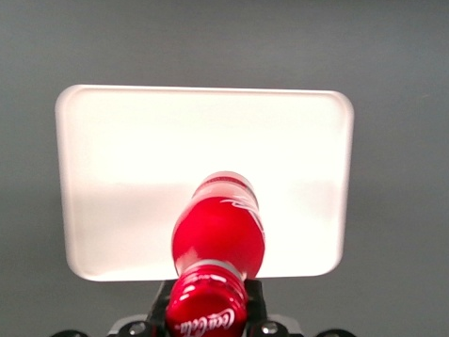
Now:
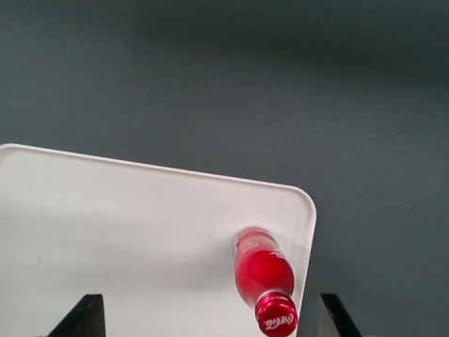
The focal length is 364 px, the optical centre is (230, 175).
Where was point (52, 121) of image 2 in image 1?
[111, 60]
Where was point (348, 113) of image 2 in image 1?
[368, 19]
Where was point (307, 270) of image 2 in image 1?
[343, 161]
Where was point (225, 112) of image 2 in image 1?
[262, 32]
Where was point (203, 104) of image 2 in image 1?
[242, 26]
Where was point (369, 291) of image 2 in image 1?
[394, 172]
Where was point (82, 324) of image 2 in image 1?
on the gripper
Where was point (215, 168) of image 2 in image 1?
[259, 83]
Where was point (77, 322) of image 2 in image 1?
on the gripper
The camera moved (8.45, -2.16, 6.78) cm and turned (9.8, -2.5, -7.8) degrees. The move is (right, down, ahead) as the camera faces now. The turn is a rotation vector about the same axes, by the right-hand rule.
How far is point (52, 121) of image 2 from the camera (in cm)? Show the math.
Match in image 1: (111, 60)
Lens distortion: small
Corrected for the turn = (111, 60) rotated by (-9.8, 2.5, 7.8) degrees = (144, 113)
Disparity in x = 144 - 52 = 92 px
Pixels from centre = 144 - 230 = -86 px
Depth = (focal length * move right - pixels from centre * move ahead) / disparity = (364 * 8.45 - (-86) * 6.78) / 92 = (3075.8 - (-583.08)) / 92 = 3658.88 / 92 = 39.8 cm
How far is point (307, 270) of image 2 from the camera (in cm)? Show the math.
Match in image 1: (343, 161)
Lens distortion: small
Corrected for the turn = (343, 161) rotated by (-9.8, 2.5, 7.8) degrees = (359, 241)
Disparity in x = 359 - 307 = 52 px
Pixels from centre = 359 - 230 = 129 px
Depth = (focal length * move right - pixels from centre * move ahead) / disparity = (364 * 8.45 - 129 * 6.78) / 52 = (3075.8 - 874.62) / 52 = 2201.18 / 52 = 42.3 cm
